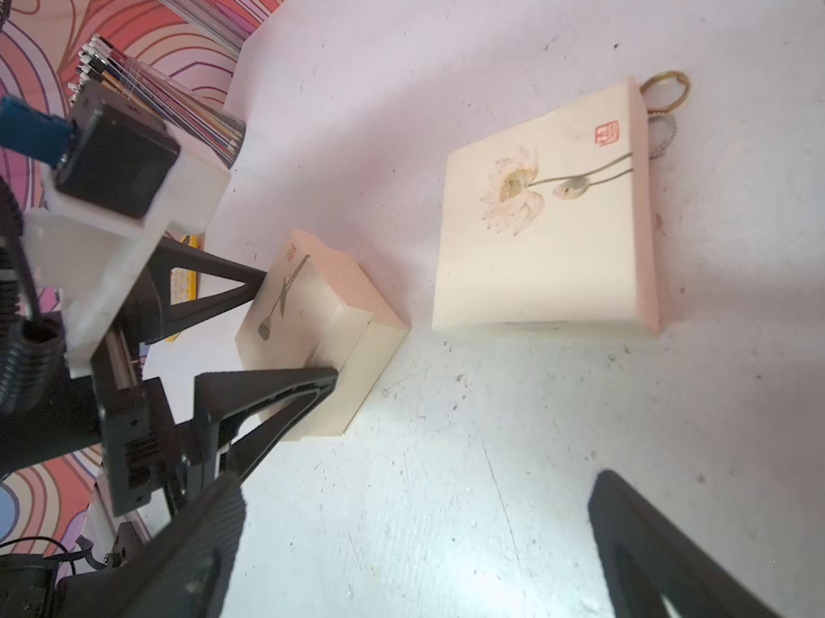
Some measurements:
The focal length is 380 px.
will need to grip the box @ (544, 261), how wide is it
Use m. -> 0.092 m.
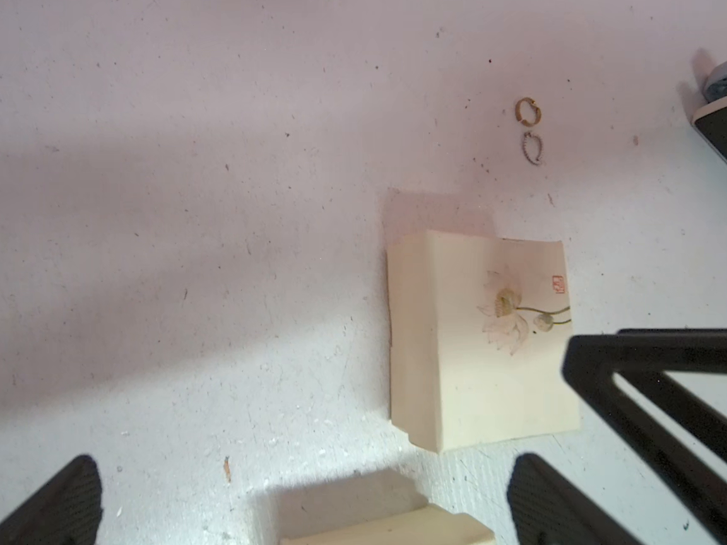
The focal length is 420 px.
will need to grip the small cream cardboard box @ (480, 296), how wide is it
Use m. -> 0.094 m.
